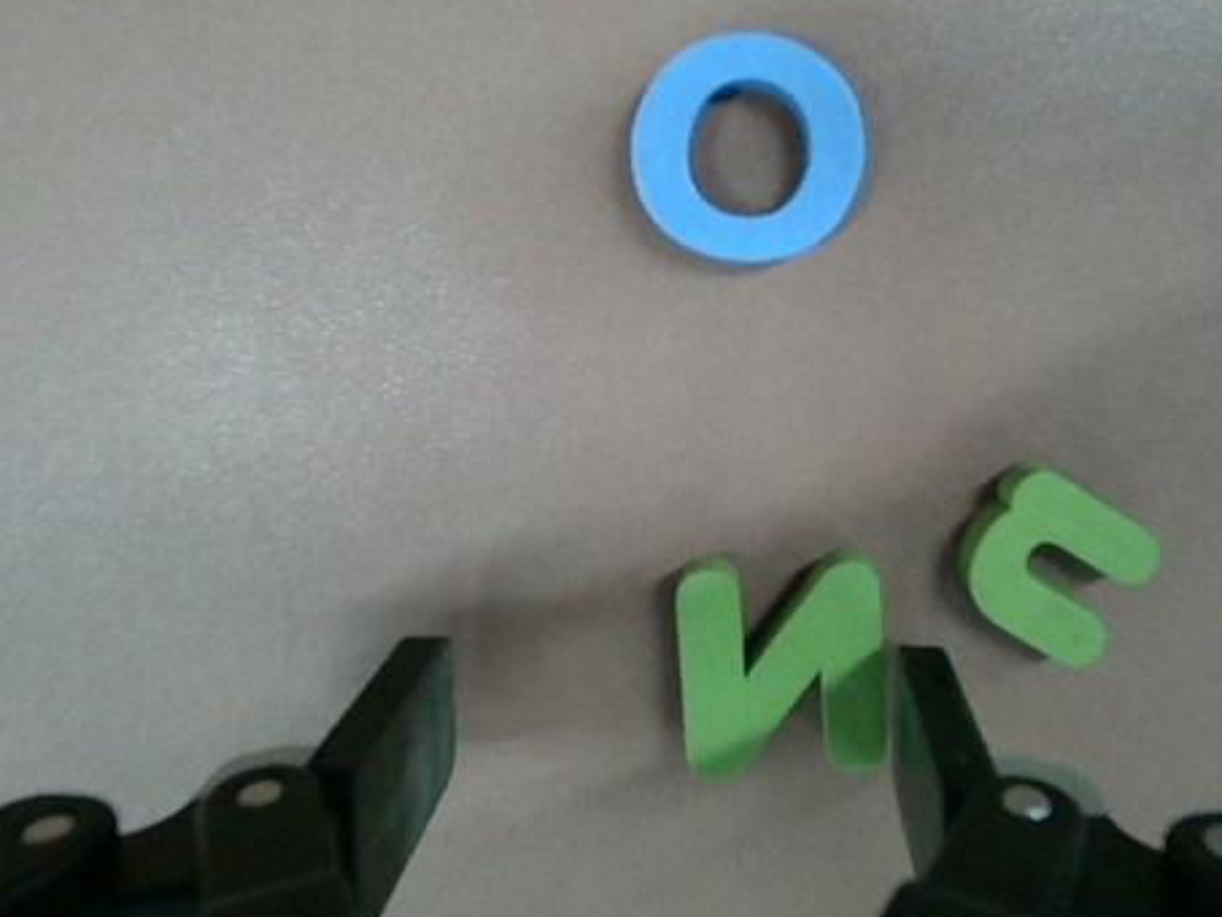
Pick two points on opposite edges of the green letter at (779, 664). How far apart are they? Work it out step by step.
Real size ~ 2.9 cm
Edge pixels: (680, 669), (880, 660)
Size in the image = sqrt((880 - 680)**2 + (669 - 660)**2) = 200 px
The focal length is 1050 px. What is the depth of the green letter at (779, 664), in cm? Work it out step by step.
Depth = focal length * real size / size in the image = 1050 * 2.9 / 200 = 15.2 cm
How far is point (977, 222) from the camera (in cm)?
15.6
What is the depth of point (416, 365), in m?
0.155
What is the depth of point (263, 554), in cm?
15.7
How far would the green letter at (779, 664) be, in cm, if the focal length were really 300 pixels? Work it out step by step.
Depth = focal length * real size / size in the image = 300 * 2.9 / 200 = 4.3 cm
